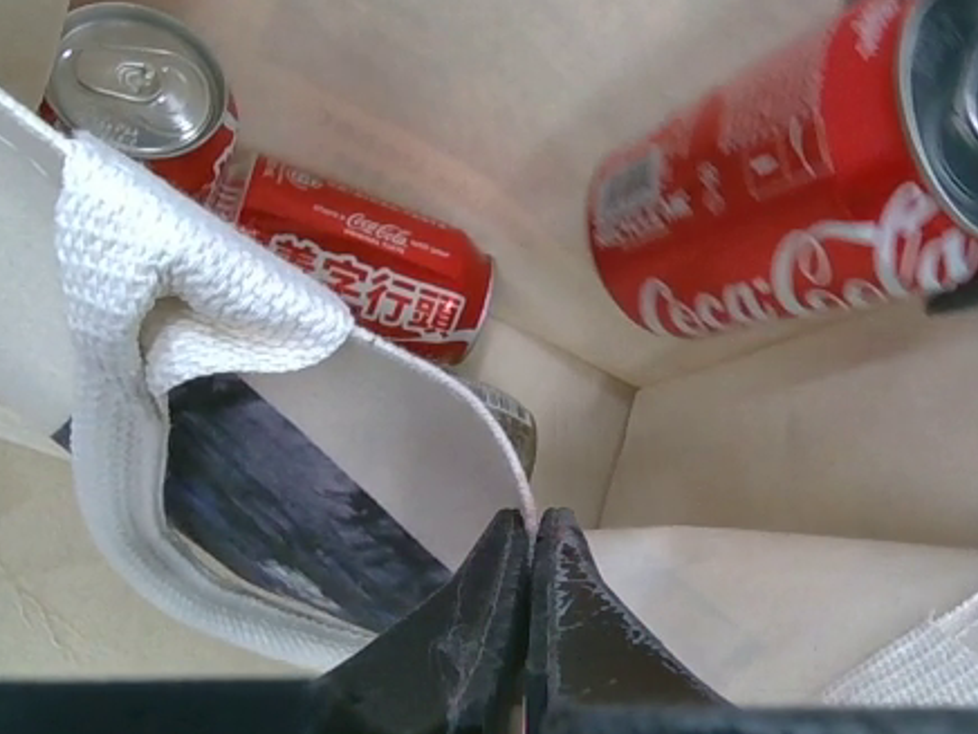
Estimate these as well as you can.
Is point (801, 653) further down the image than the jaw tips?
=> yes
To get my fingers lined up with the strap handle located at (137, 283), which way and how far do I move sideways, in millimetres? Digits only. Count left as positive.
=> 51
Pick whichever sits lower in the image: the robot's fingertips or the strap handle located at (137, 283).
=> the robot's fingertips
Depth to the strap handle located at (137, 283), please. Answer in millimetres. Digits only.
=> 114
